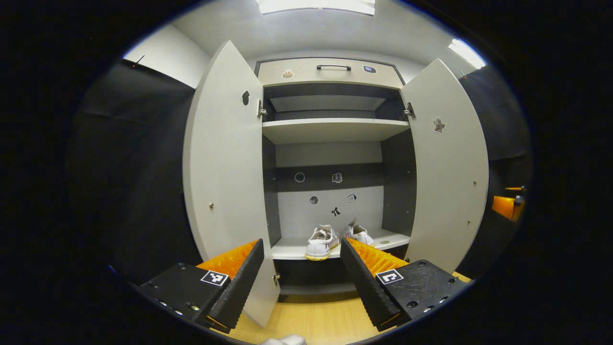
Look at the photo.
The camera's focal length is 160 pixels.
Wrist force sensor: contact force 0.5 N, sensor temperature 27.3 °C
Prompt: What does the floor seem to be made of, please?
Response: Light-coloured wood or laminate

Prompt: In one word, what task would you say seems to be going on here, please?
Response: Tidying

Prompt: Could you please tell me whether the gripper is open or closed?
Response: The gripper is open.

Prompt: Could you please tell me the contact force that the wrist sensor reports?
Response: The wrist sensor reports a contact force of 0.5 N.

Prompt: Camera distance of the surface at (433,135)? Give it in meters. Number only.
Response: 0.288

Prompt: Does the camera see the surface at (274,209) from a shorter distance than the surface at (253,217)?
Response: No

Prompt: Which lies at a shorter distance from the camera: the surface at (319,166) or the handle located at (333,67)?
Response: handle located at (333,67)

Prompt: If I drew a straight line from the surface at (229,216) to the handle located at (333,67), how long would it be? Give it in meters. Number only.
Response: 0.542

